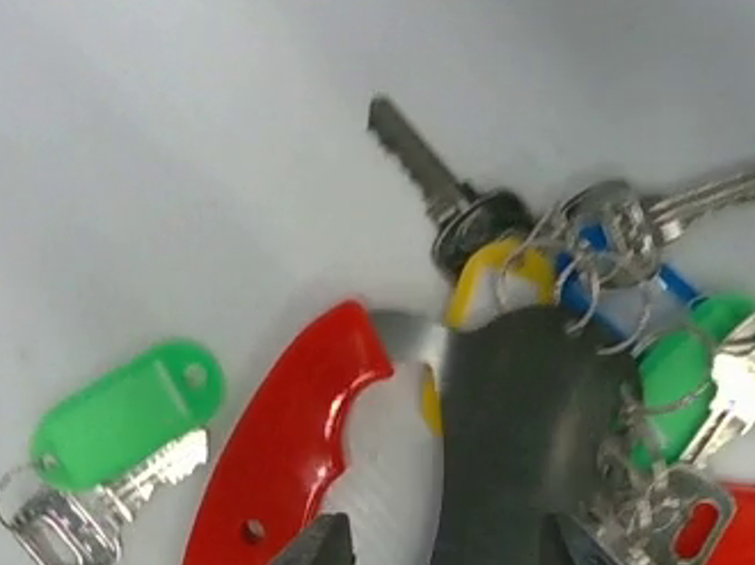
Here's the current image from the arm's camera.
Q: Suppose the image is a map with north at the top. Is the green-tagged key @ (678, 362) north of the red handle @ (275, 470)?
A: Yes
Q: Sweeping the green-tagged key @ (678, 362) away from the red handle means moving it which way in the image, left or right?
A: Right
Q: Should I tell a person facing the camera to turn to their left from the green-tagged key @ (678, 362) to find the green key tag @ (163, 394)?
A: No
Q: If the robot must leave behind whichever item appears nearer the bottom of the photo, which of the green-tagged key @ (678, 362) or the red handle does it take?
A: The green-tagged key
